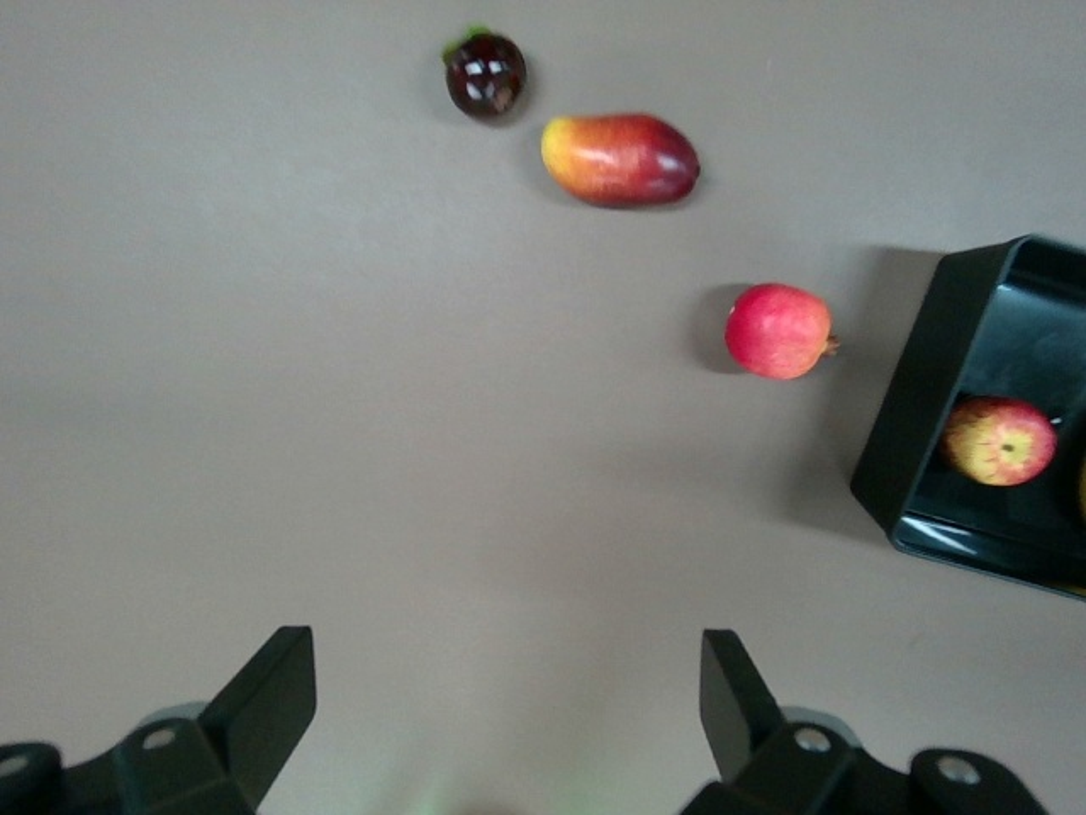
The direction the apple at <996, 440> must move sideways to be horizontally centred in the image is left.
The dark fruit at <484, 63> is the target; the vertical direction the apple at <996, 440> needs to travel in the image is up.
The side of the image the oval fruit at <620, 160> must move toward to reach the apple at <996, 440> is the right.
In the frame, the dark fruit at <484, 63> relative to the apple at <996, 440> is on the left.
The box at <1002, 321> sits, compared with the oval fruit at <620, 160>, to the right in the photo.
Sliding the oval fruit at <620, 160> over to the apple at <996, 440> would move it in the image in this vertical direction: down.
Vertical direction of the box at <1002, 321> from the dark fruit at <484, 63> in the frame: down
